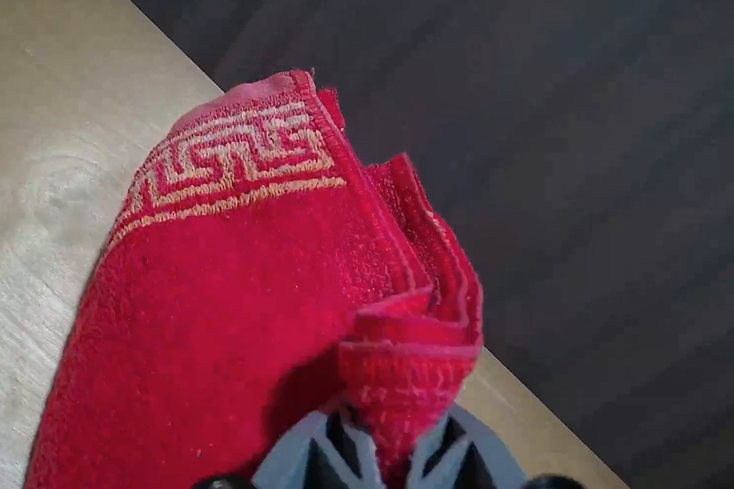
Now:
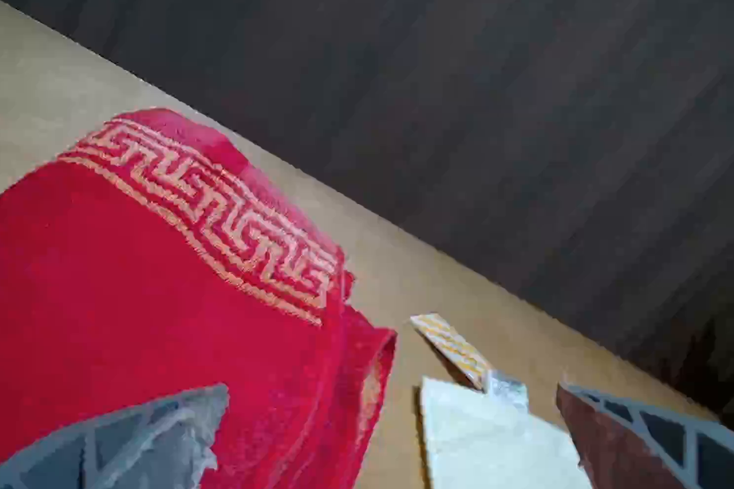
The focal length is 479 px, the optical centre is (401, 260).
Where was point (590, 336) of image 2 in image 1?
[644, 480]
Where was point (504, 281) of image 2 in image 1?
[571, 402]
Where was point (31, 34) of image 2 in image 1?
[191, 94]
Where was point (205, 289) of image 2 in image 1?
moved
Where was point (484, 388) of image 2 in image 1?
out of view
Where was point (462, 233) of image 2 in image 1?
[542, 344]
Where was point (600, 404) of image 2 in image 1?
on the gripper
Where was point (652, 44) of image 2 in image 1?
out of view
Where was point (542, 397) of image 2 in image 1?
out of view
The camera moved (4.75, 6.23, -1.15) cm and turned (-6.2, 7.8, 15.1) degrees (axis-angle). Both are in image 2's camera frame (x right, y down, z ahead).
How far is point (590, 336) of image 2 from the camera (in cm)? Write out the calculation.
In image 1: (644, 480)
Lens distortion: too large to triangulate
Depth by eye ≈ 128.6 cm
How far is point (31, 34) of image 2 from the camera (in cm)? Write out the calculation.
In image 1: (191, 94)
Lens distortion: too large to triangulate
Depth by eye ≈ 31.3 cm
